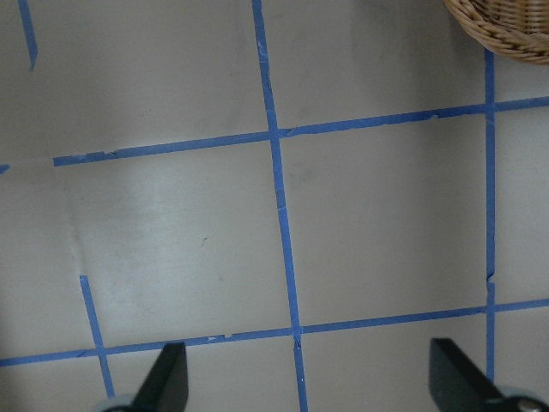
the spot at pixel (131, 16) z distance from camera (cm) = 41.5
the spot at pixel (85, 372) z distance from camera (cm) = 50.5
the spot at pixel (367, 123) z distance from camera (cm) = 43.7
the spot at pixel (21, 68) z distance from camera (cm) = 42.5
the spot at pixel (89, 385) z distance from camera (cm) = 50.9
